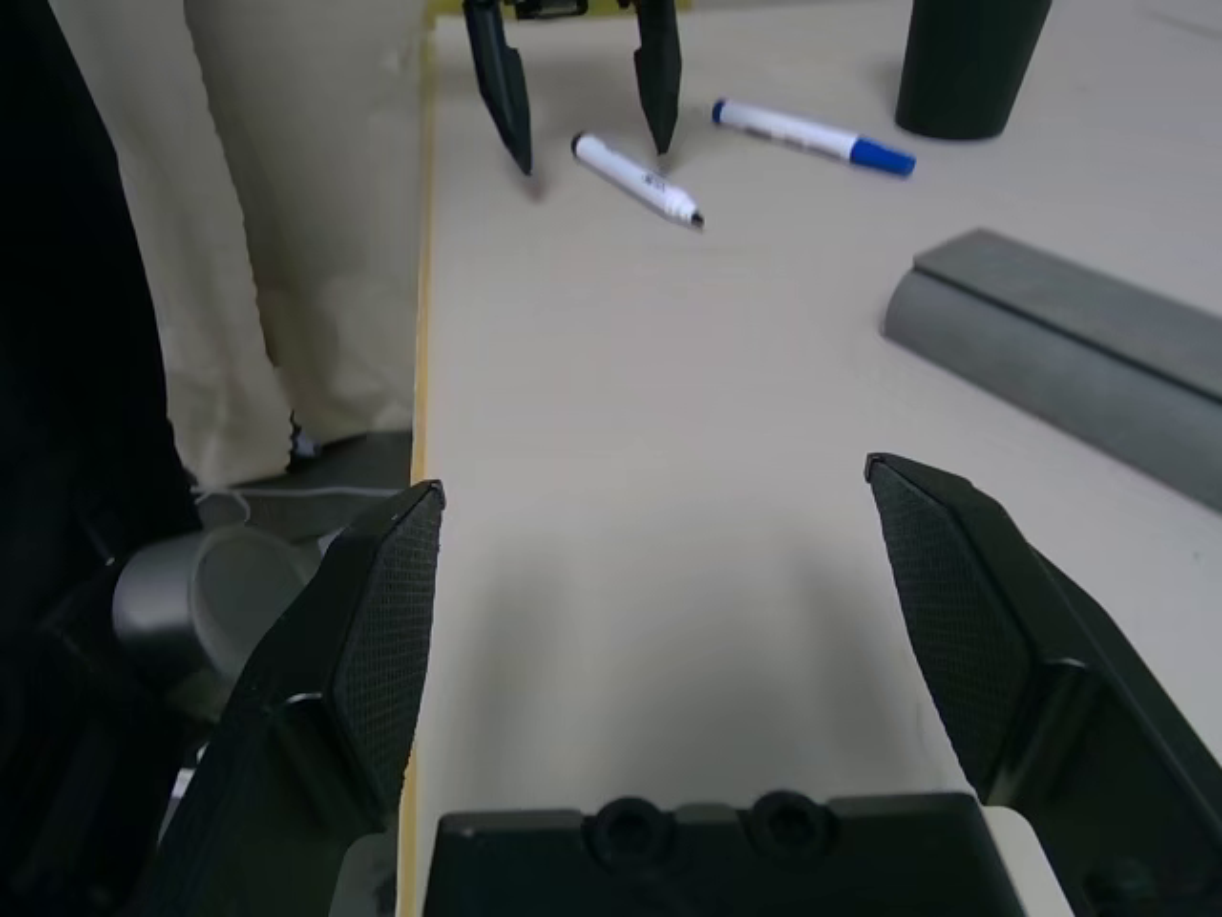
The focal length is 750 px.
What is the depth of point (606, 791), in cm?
16.3
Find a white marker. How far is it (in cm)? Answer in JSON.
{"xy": [642, 182], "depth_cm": 36.0}
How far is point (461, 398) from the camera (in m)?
0.26
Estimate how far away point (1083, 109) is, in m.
0.45
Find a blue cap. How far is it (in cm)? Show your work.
Pixel: (867, 153)
Edge pixels: (851, 148), (913, 168)
Span in the image = sqrt((913 - 851)**2 + (168 - 148)**2) = 65 px
Actual span ~ 3.3 cm
Depth = focal length * actual span / span in the image = 750 * 3.3 / 65 = 38.1 cm
